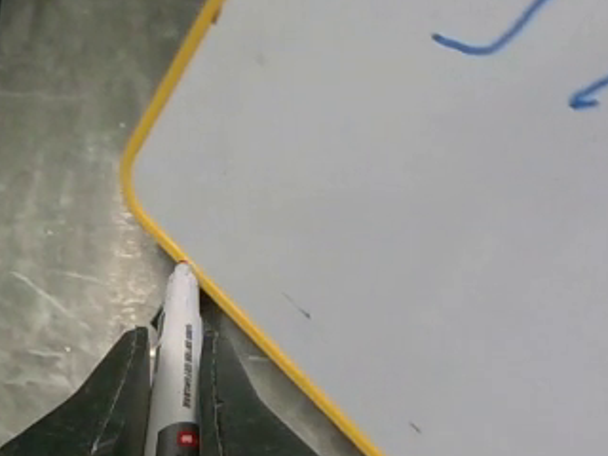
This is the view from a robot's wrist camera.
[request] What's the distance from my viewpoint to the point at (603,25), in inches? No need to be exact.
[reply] 10 in.
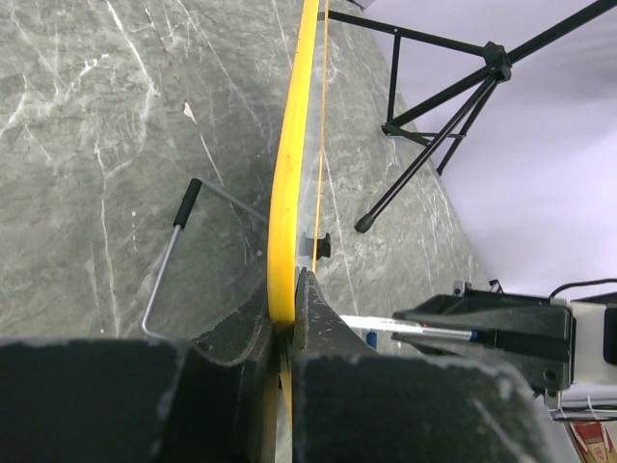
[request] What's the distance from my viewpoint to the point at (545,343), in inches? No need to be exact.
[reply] 11 in.
